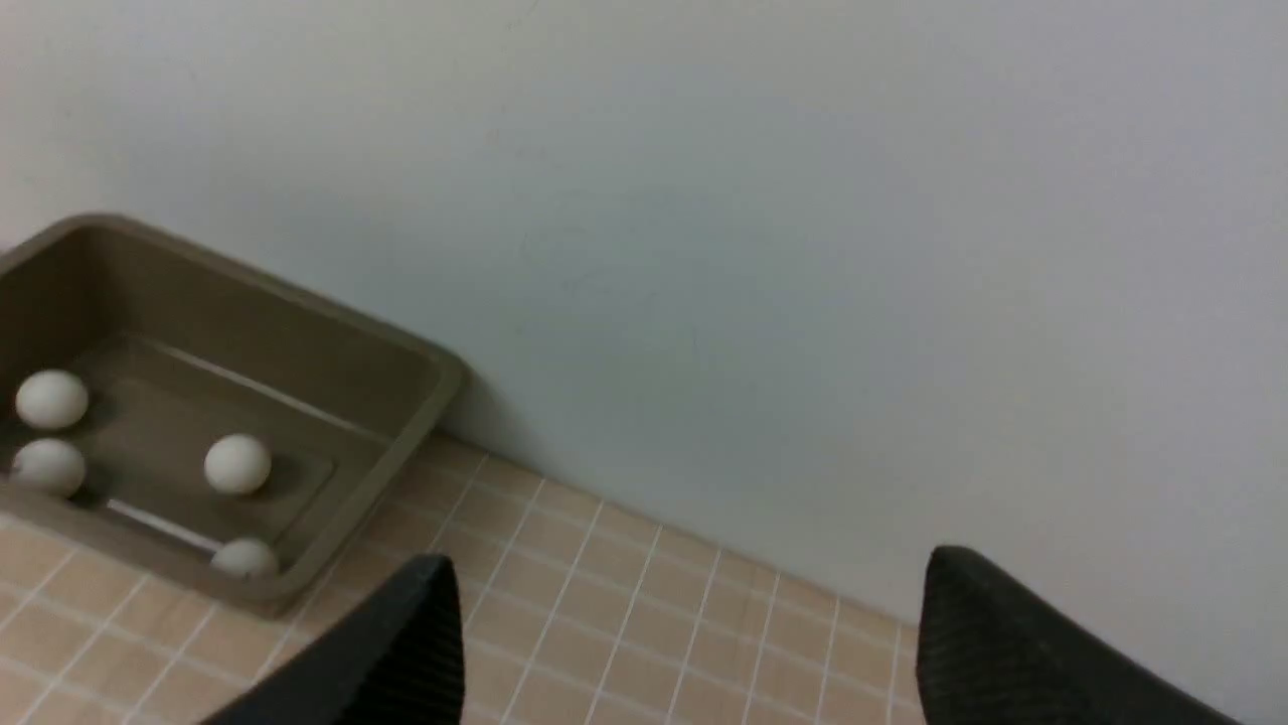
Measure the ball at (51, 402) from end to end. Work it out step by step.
True span ≈ 3.9 cm
Edges: (51, 370), (51, 429)
Apparent span = 429 − 370 = 59 px
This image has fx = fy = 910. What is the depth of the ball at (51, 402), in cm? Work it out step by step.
Depth = focal length × true span / apparent span = 910 × 3.9 / 59 = 60.2 cm
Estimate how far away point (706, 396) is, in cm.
60.0
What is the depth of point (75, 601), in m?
0.550
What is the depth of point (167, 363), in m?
0.687
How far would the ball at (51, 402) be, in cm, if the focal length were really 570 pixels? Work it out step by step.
Depth = focal length × true span / apparent span = 570 × 3.9 / 59 = 37.7 cm
